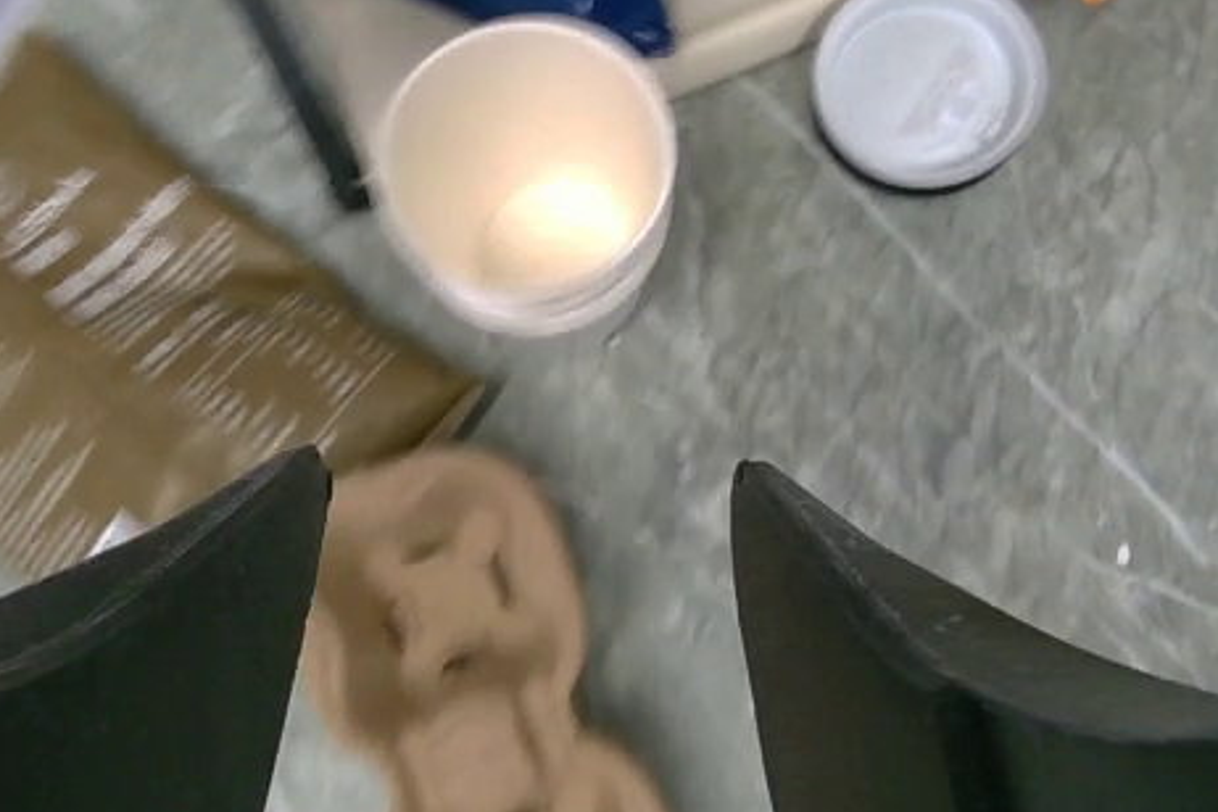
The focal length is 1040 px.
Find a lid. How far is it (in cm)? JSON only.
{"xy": [929, 61], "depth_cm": 43.3}
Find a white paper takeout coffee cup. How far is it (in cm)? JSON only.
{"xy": [525, 143], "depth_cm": 36.0}
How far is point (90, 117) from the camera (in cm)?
46.7
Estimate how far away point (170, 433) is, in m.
0.42
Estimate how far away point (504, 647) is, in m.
0.40
